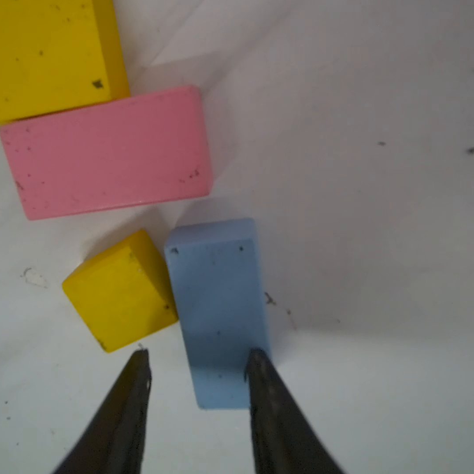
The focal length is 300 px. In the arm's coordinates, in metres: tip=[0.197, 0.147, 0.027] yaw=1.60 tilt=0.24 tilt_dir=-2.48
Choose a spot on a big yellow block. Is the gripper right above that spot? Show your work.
Big yellow block: at (11, 51)
Where the gripper would land: (198, 368)
Gap right in the picture ≈ -0.053 m
Gap up in the picture ≈ 0.090 m
Picture right, in the arm's axes = (cos(yaw), sin(yaw)) = (cos(1.60), sin(1.60)) = (-0.029, 1.000)
Picture up, in the arm's axes = (-sin(yaw), cos(yaw)) = (-1.000, -0.029)
Move = gap right × picture right + gap up × picture up = -0.053 × (-0.029, 1.000) + 0.090 × (-1.000, -0.029) = (-0.088, -0.056) m
Goal = tip + move = (0.197, 0.147) + (-0.088, -0.056) = (0.109, 0.091) m
Length of the move = √((-0.088)² + (-0.056)²) = 0.104 m
Lined up (within 0.02 m)? 0.104 ≥ 0.02, so no
